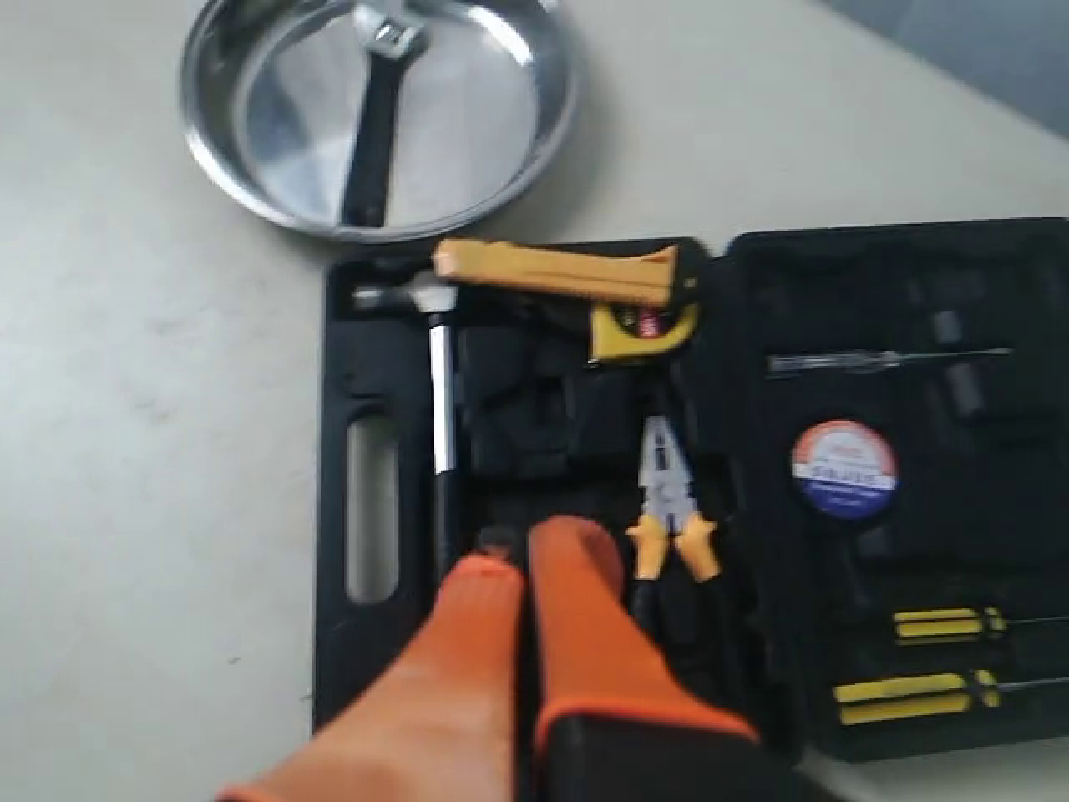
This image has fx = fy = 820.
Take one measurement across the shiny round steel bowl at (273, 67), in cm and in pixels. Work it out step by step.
Actual size ~ 22.1 cm
Opposite edges: (186, 121), (570, 121)
Apparent size = 570 - 186 = 384 px
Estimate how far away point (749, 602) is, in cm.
39.5
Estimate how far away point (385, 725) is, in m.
0.068
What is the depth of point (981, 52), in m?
0.608
